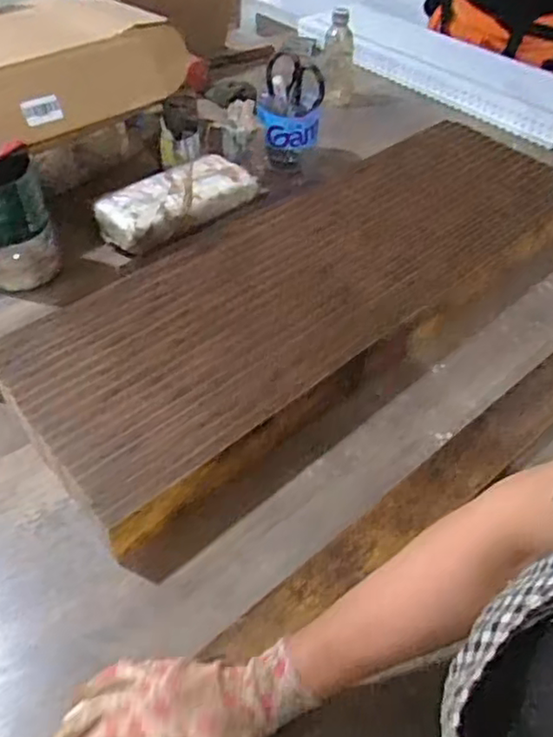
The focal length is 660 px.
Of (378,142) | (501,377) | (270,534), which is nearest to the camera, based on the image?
(270,534)

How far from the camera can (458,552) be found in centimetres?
44.7

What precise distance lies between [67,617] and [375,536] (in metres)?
0.281

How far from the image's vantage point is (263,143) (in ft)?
3.630

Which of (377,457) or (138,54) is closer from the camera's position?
(377,457)

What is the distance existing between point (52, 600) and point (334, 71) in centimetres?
120.0

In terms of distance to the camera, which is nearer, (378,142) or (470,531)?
(470,531)

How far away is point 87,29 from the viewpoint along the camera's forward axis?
1.106 meters

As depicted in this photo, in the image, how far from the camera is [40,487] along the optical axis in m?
0.676

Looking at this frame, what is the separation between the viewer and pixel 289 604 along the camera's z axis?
56.8 cm

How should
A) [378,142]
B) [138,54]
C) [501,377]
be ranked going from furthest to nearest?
[378,142] → [138,54] → [501,377]

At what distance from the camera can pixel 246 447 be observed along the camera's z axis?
66.6 centimetres

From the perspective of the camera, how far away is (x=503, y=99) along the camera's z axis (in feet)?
4.444

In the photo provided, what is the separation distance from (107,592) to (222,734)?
0.190 metres

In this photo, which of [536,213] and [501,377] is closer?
[501,377]

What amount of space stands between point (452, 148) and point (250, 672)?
91.7 cm

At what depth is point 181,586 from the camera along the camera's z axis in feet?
1.977

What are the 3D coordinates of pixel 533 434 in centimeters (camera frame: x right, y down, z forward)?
(27.4, 7.0, 69.9)

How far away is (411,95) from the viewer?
4.792 ft

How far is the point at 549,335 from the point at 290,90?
58.6cm

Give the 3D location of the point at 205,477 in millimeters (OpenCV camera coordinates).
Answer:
(-68, 104, 635)

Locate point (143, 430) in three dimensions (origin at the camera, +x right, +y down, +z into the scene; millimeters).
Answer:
(-130, 60, 650)

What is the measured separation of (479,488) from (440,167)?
597mm
